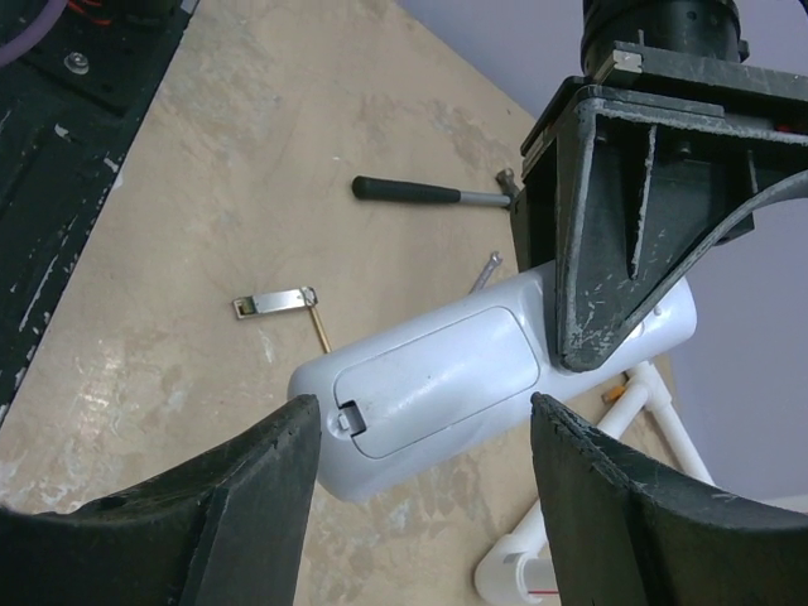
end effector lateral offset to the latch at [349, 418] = 2.2 cm to the left
